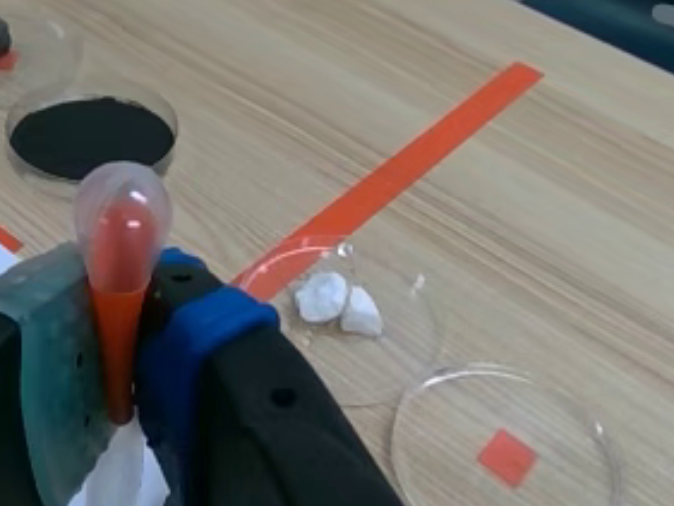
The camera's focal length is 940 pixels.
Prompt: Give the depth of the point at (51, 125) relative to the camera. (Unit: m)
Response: I'd estimate 0.490 metres.

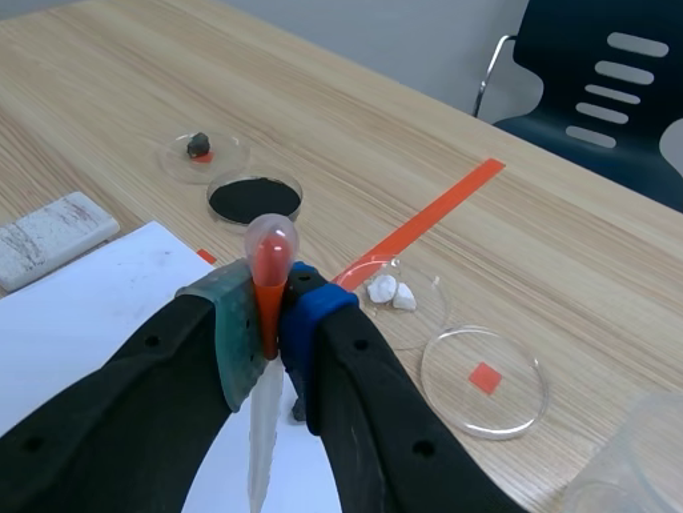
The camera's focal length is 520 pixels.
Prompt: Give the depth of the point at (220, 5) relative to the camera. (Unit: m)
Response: I'd estimate 0.841 metres.

